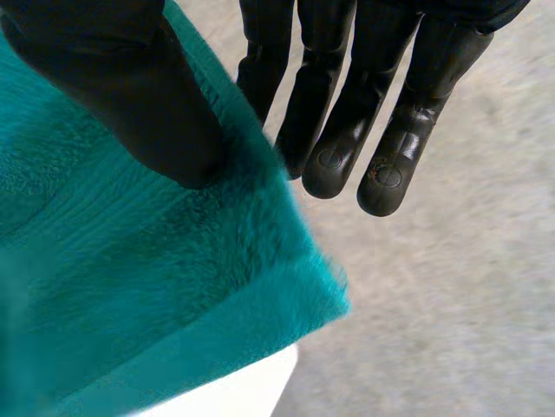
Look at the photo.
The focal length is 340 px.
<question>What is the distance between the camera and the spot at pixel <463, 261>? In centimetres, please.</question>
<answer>about 67 cm</answer>
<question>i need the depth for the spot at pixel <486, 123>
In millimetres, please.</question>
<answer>about 620 mm</answer>
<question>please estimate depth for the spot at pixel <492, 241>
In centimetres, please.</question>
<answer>about 65 cm</answer>
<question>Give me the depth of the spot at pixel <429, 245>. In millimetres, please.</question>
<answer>about 689 mm</answer>
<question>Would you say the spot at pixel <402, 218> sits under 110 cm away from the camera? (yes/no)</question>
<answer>yes</answer>
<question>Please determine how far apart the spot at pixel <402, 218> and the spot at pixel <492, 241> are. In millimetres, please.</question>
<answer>about 169 mm</answer>
